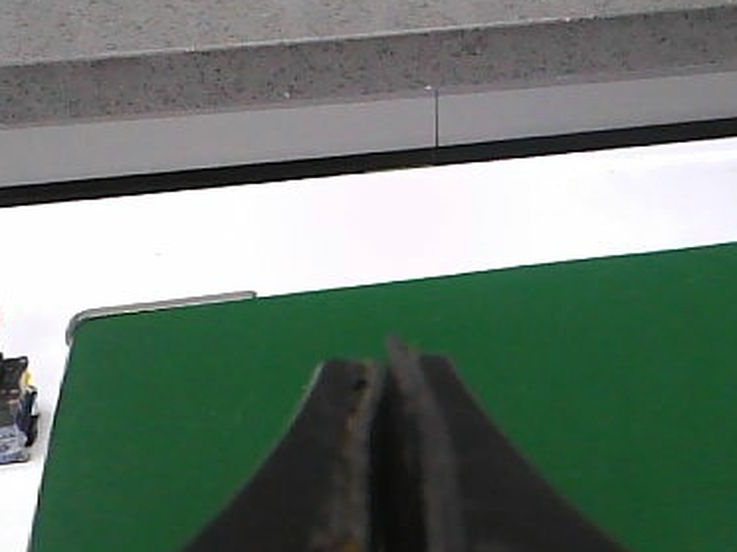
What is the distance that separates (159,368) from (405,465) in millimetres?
299

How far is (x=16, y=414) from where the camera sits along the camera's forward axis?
1.431 feet

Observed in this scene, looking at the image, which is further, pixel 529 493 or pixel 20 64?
pixel 20 64

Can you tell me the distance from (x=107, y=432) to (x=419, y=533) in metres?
0.299

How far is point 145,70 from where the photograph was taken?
0.550 m

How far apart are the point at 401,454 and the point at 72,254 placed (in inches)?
19.22

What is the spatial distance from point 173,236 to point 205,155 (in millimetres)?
62

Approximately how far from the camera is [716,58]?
0.578 m

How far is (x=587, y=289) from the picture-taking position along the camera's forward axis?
0.409 m

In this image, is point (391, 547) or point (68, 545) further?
point (68, 545)

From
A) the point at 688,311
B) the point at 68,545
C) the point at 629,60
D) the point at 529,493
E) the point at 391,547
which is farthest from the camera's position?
the point at 629,60

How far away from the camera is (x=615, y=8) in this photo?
1.814ft

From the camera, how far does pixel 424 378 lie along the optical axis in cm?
10.9

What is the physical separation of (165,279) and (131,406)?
0.171 meters

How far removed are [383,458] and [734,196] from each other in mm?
504

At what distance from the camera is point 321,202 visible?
0.586 meters

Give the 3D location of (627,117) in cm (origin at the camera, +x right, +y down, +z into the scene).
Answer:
(16.4, -10.0, 60.9)

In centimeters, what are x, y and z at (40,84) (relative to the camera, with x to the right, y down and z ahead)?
(-18.7, -11.0, 55.2)

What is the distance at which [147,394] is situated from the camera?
1.252ft

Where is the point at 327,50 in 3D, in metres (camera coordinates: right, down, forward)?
(-0.023, -0.130, 0.550)

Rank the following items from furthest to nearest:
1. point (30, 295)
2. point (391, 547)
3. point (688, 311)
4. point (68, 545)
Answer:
1. point (30, 295)
2. point (688, 311)
3. point (68, 545)
4. point (391, 547)

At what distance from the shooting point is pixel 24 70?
54.5 centimetres

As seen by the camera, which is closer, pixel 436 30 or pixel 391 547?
pixel 391 547
